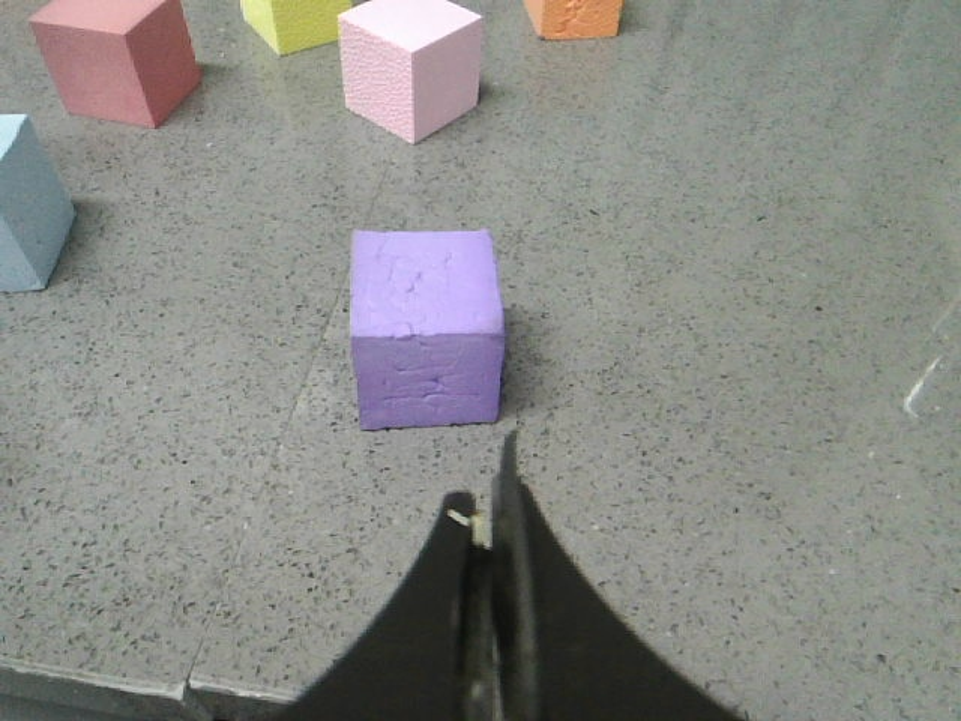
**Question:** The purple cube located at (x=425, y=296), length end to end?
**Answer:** My estimate is 8.0cm.

